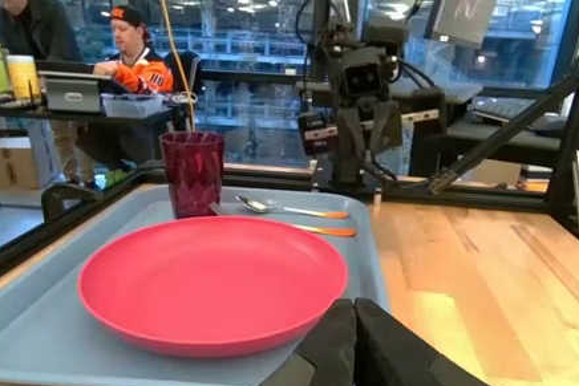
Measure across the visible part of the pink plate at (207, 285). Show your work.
True size ≈ 24.8 cm
Edge pixels: (79, 286), (344, 286)
Size in pixels = 344 − 79 = 265 px
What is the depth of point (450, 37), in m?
1.124
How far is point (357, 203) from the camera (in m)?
0.675
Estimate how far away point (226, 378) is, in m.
0.340
